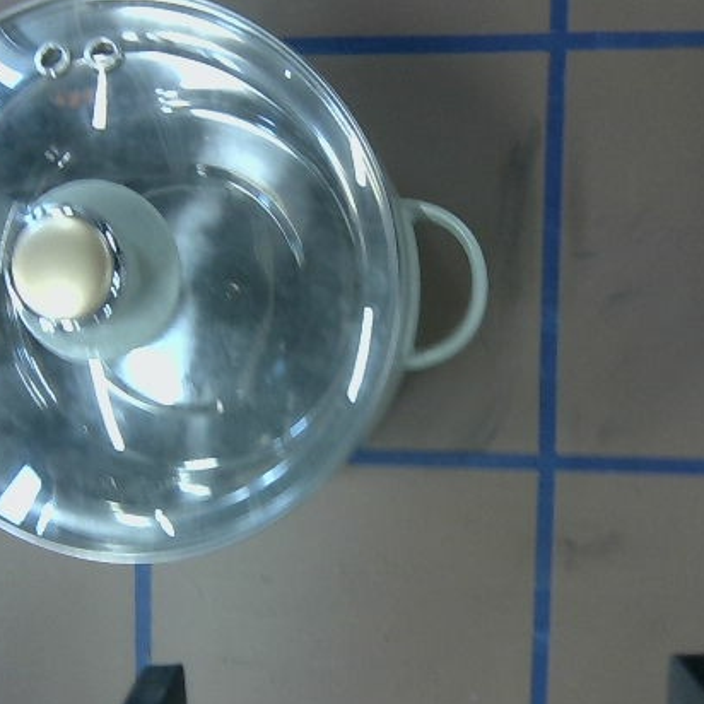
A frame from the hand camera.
Q1. After going 0.077 m forward, am I still short of the lid at (132, 313)? Yes or no?
A1. Yes.

Q2. how far is the lid at (132, 313) off the gripper line vertically in the hand cam
A2. Up 0.07 m.

Q3. Give the lateral move that would center the gripper on the lid at (132, 313).
A3. Left 0.09 m.

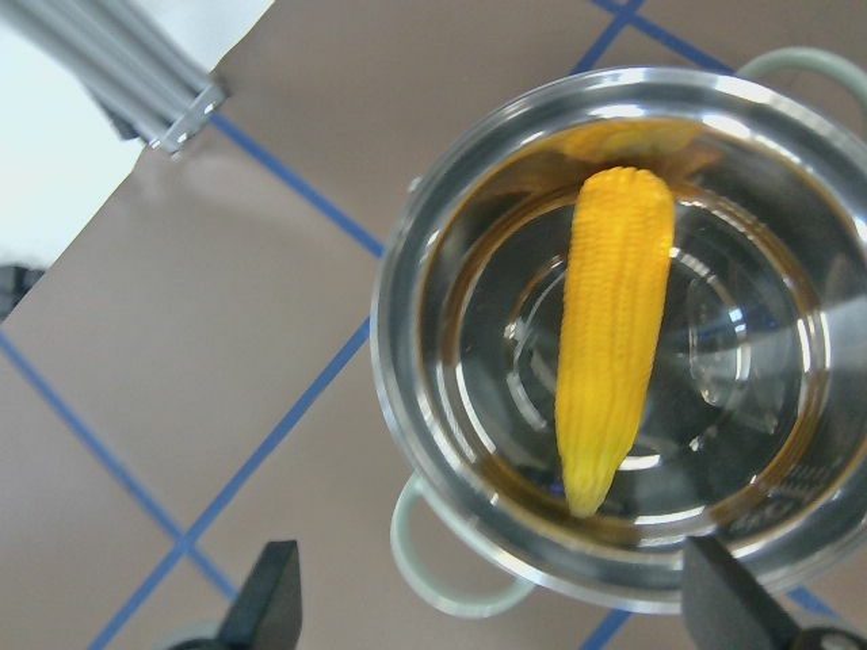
Q4. After going 0.3 m forward, am I still short of the corn at (625, 209)? Yes or no?
A4. No.

Q5. how far is the corn at (625, 209) off the gripper line vertically in the hand cam
A5. Up 0.10 m.

Q6. Give the lateral move that would center the gripper on the corn at (625, 209).
A6. Right 0.08 m.

